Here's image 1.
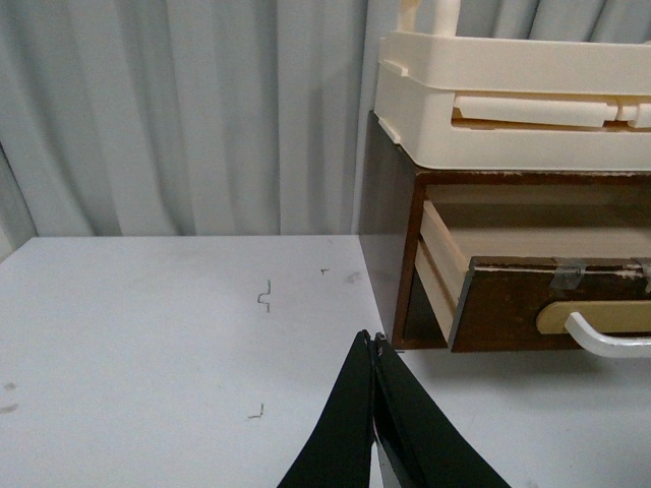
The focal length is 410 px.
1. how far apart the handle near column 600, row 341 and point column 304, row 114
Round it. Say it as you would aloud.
Forty-seven centimetres
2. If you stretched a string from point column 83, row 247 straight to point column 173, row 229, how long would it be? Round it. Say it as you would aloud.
Fourteen centimetres
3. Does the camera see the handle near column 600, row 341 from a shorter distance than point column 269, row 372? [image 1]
Yep
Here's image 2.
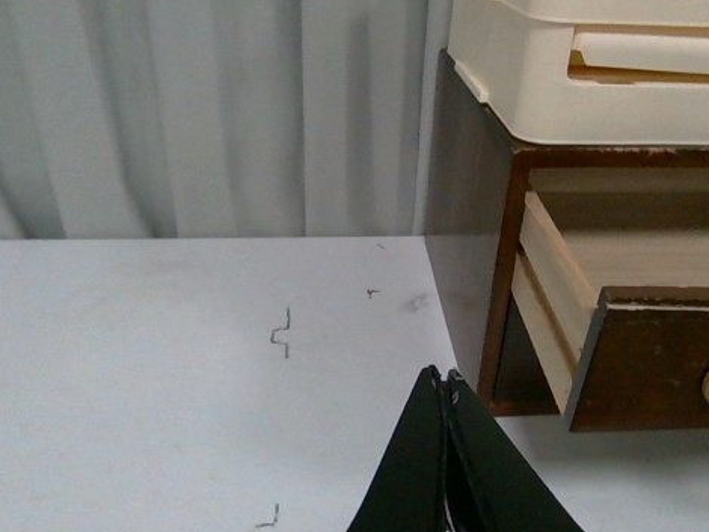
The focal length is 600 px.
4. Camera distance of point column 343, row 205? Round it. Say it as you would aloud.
Sixty-seven centimetres
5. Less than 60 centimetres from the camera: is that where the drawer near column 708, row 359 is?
Yep
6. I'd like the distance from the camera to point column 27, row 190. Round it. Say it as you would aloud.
Sixty-six centimetres
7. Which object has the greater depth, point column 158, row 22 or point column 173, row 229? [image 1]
Point column 173, row 229
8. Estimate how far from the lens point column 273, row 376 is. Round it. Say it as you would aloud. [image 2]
Fifty centimetres
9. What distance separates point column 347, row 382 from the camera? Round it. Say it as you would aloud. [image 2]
Fifty centimetres
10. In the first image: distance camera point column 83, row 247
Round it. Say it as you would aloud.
Sixty-six centimetres
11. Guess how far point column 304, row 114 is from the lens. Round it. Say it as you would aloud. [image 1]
Sixty centimetres
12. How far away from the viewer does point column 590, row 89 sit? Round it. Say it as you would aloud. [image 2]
Thirty-three centimetres
